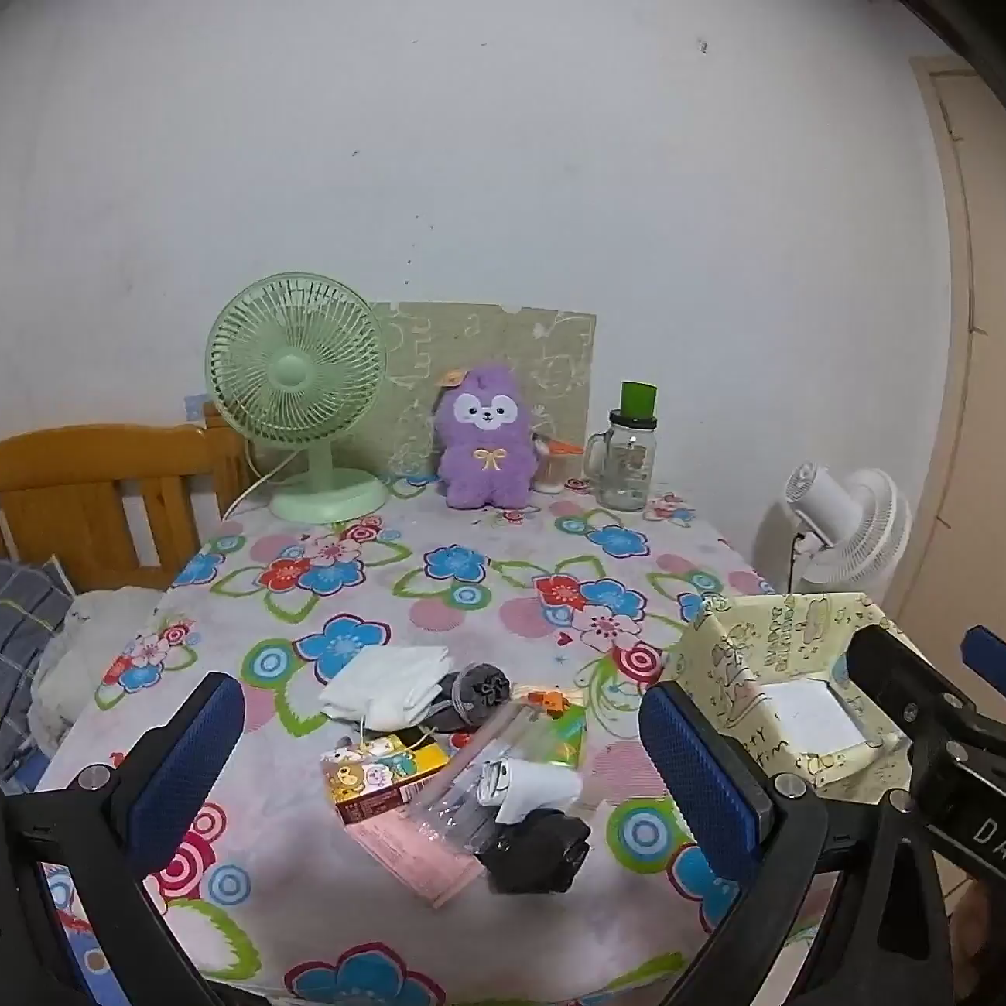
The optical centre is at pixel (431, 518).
I need the 3D location of the purple plush toy in the camera's coordinate frame (x right, y down, z forward). What is it in centimetres?

(6.6, -10.6, 64.0)

What are the coordinates, in centimetres, of the green desk fan in a camera-centered frame with axes x right, y down, z forward?

(-15.8, -20.8, 47.5)

Express the location of the green lid relative to the camera as a 3D vector in centimetres, with the axes being x right, y down, z forward.

(27.7, -20.1, 60.2)

